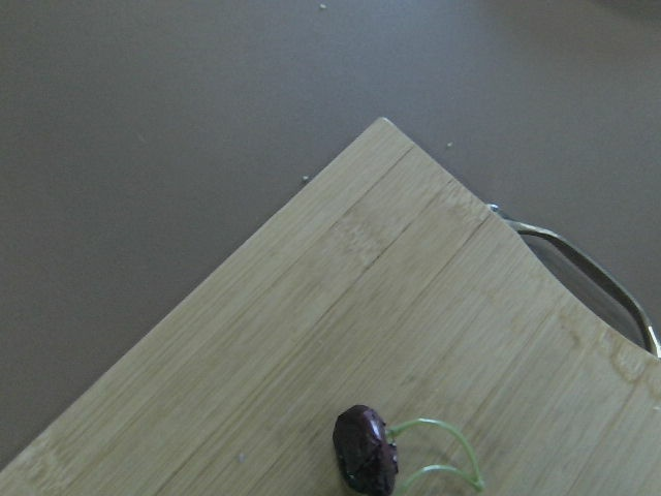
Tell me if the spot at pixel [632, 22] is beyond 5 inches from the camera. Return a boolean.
True

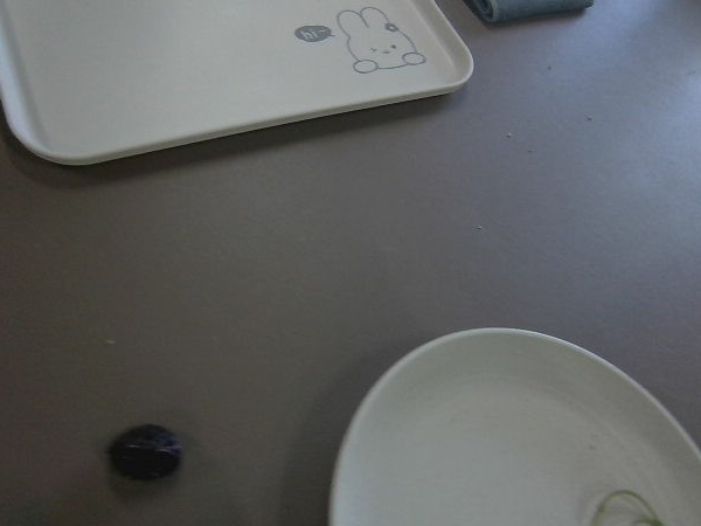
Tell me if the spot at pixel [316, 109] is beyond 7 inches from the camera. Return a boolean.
True

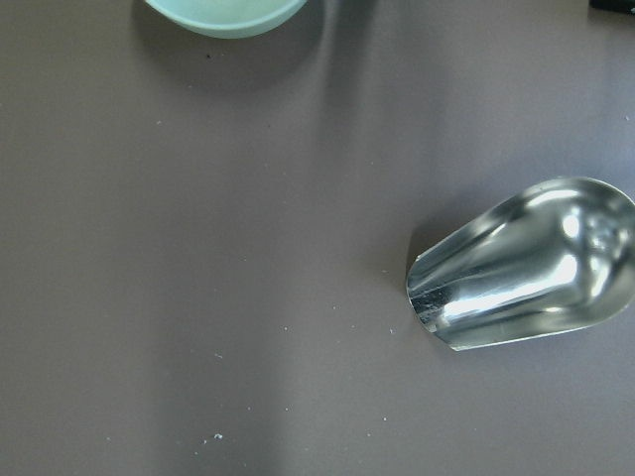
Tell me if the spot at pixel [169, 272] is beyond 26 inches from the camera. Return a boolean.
False

